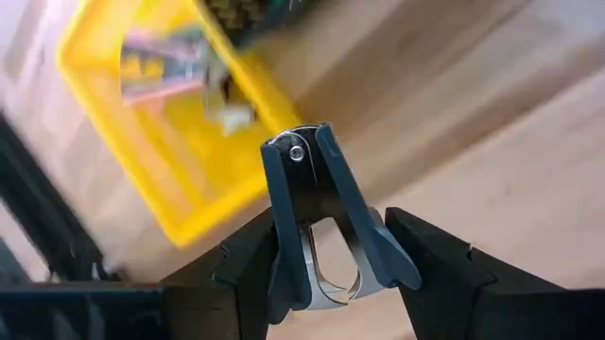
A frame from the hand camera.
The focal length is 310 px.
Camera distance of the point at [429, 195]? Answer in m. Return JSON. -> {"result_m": 0.188}
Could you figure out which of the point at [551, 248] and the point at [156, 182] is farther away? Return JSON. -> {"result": "point at [156, 182]"}
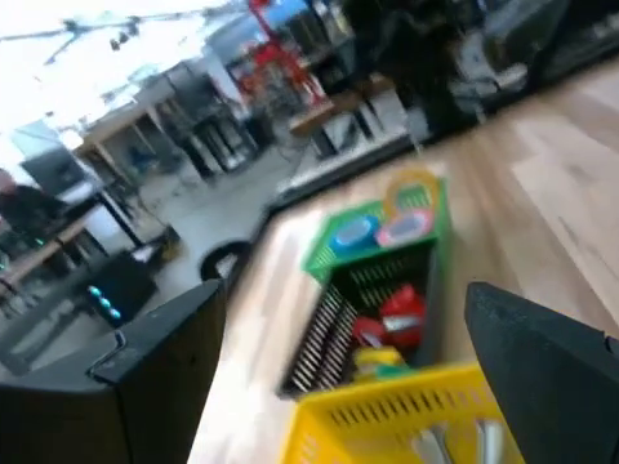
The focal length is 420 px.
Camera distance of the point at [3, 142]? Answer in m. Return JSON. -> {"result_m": 3.476}
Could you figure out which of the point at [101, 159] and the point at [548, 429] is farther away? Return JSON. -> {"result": "point at [101, 159]"}
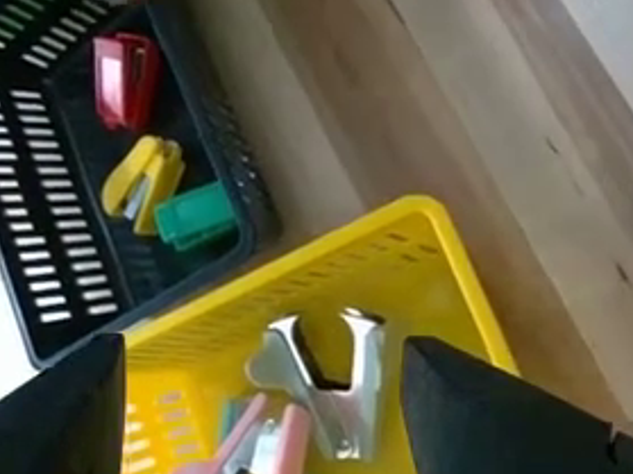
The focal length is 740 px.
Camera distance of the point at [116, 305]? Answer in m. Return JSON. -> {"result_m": 0.311}
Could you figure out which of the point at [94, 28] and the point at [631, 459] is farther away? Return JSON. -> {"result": "point at [94, 28]"}
